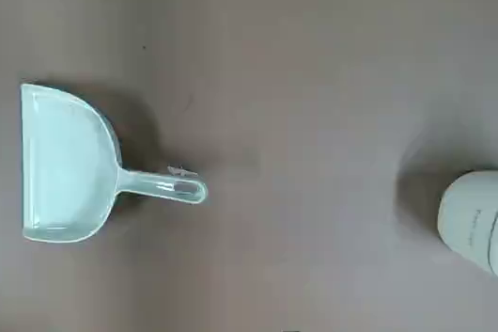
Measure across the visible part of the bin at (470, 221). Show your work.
Real span ≈ 12.4 cm
Opposite edges: (467, 173), (467, 259)
Span in the image = 259 - 173 = 86 px
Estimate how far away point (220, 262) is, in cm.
58.5
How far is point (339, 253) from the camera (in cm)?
57.2
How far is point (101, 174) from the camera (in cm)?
55.9
